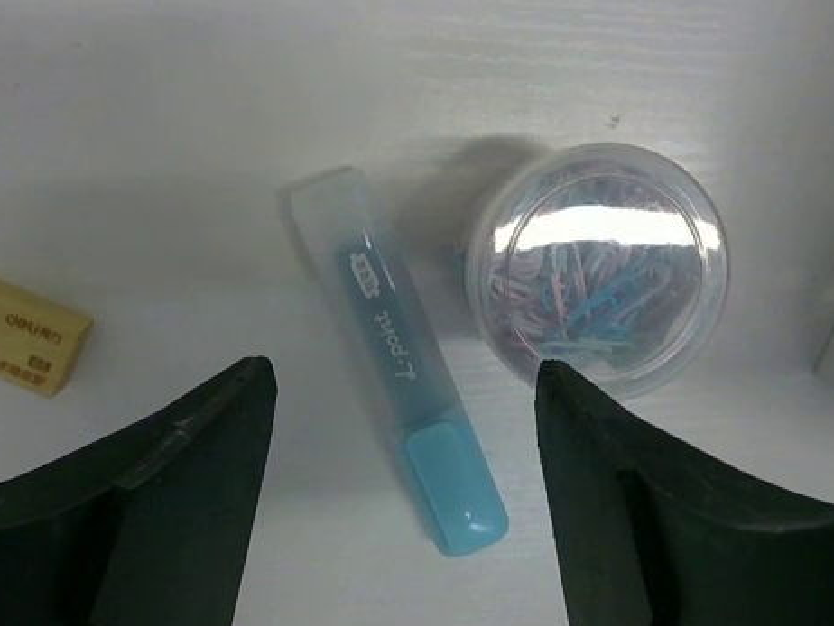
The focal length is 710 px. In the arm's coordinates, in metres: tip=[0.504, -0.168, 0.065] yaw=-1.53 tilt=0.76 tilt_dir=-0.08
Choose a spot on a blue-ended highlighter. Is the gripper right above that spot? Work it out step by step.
Blue-ended highlighter: pixel (354, 248)
Spot straight below the gripper: (390, 332)
Offset right in the image ≈ -0.009 m
Offset up in the image ≈ 0.023 m
Image right, in the arm's axes = (cos(yaw), sin(yaw)) = (cos(-1.53), sin(-1.53)) = (0.041, -0.999)
Image up, in the arm's axes = (-sin(yaw), cos(yaw)) = (0.999, 0.041)
Move = offset right × image right + offset up × image up = -0.009 × (0.041, -0.999) + 0.023 × (0.999, 0.041) = (0.023, 0.010) m
New position = tip + move = (0.504, -0.168) + (0.023, 0.010) = (0.527, -0.158) m
Distance to move = √(0.023² + 0.010²) = 0.025 m
Lined up (within 0.02 m)? 0.025 ≥ 0.02, so no
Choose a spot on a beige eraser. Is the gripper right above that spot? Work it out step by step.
Beige eraser: pixel (4, 331)
Spot straight below the gripper: (390, 332)
Offset right in the image ≈ -0.101 m
Offset up in the image ≈ 0.004 m
Image right, in the arm's axes = (cos(yaw), sin(yaw)) = (cos(-1.53), sin(-1.53)) = (0.041, -0.999)
Image up, in the arm's axes = (-sin(yaw), cos(yaw)) = (0.999, 0.041)
Move = offset right × image right + offset up × image up = -0.101 × (0.041, -0.999) + 0.004 × (0.999, 0.041) = (0.000, 0.101) m
New position = tip + move = (0.504, -0.168) + (0.000, 0.101) = (0.504, -0.067) m
Distance to move = √(0.000² + 0.101²) = 0.101 m
Lined up (within 0.02 m)? 0.101 ≥ 0.02, so no
